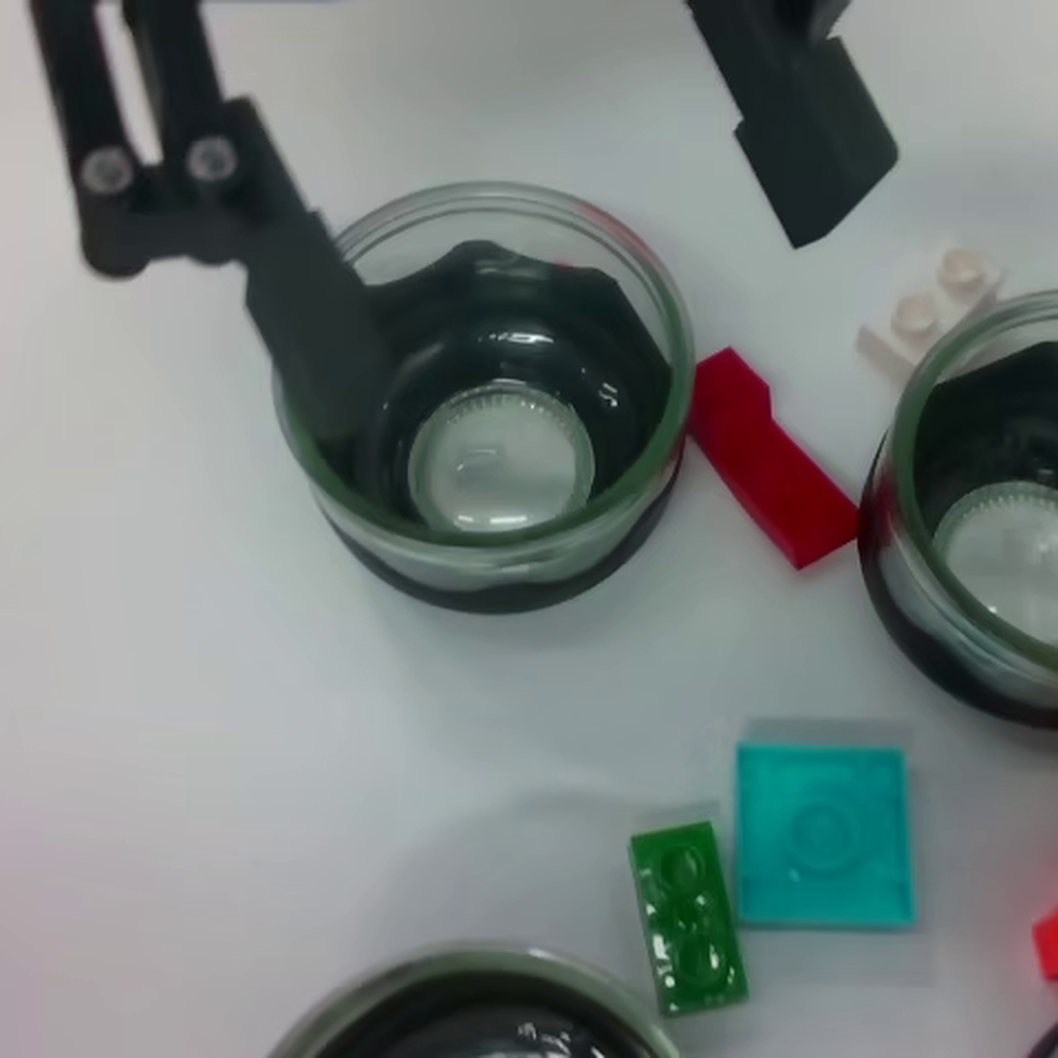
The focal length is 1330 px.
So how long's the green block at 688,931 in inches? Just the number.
1.3
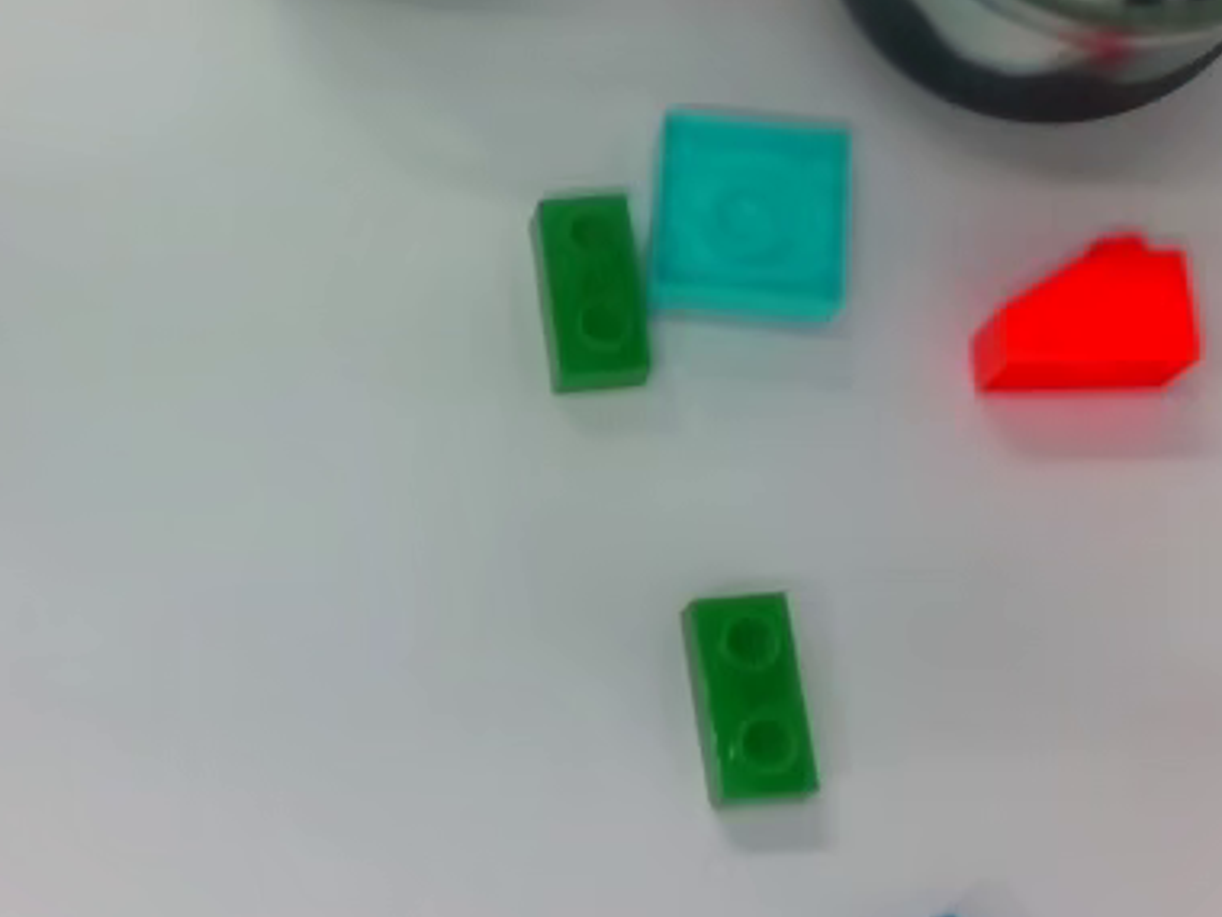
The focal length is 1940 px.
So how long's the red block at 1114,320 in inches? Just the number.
1.3
